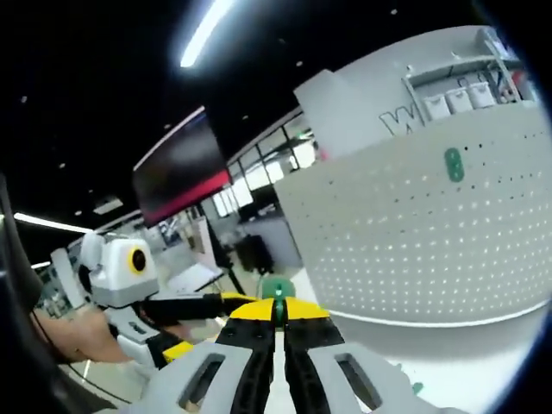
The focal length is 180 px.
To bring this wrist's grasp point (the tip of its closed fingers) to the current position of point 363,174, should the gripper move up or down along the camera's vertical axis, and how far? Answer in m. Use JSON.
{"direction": "up", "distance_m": 0.115}

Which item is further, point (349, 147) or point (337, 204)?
point (349, 147)

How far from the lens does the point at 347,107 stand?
2241 mm

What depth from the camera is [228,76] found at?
185.2 cm

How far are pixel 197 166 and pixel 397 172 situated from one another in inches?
25.15

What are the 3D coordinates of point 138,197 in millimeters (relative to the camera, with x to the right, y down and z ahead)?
(-747, -87, 755)

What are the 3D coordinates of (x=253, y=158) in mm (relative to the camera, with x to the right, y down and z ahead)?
(-715, -1503, 4787)

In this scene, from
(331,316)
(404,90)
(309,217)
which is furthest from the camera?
(404,90)

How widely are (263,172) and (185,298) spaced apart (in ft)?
15.40

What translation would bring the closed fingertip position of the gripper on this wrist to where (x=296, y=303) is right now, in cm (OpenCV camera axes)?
(-0.1, -0.2, -2.9)

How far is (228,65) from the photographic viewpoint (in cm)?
164.8

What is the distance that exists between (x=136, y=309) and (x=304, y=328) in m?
0.17

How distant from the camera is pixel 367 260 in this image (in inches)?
11.89

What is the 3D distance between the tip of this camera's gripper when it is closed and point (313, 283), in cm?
33.6

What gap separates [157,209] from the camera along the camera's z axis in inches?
28.89

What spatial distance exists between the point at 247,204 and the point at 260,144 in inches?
87.02

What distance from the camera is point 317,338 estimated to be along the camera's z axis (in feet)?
0.20

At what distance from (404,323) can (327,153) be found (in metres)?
2.72

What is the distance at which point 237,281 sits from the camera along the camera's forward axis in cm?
90.8

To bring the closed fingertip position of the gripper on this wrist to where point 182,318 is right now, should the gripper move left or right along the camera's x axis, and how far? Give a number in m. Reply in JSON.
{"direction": "left", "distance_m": 0.119}

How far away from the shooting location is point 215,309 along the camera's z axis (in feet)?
0.58

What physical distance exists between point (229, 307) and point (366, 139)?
273.3 centimetres

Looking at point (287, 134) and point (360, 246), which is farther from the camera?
point (287, 134)

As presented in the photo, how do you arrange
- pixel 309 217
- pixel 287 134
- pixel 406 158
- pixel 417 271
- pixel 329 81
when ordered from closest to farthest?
pixel 406 158, pixel 417 271, pixel 309 217, pixel 329 81, pixel 287 134

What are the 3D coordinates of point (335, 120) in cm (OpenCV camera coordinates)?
(85.0, -140.3, 240.5)

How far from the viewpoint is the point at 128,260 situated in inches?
5.01
